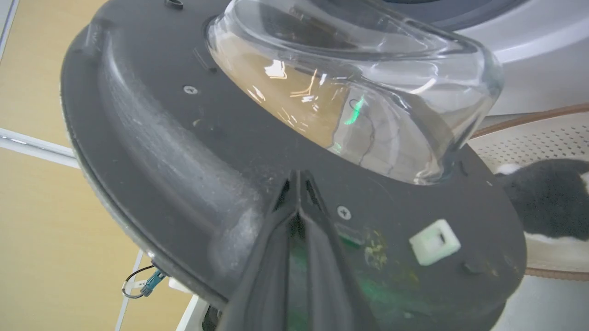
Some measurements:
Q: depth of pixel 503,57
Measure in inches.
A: 11.1 in
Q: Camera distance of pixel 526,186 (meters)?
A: 0.338 m
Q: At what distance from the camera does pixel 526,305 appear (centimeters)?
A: 38.0 cm
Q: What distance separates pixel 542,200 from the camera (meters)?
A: 0.315 m
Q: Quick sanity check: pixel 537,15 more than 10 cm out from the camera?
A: yes
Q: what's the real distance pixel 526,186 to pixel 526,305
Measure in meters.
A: 0.232 m
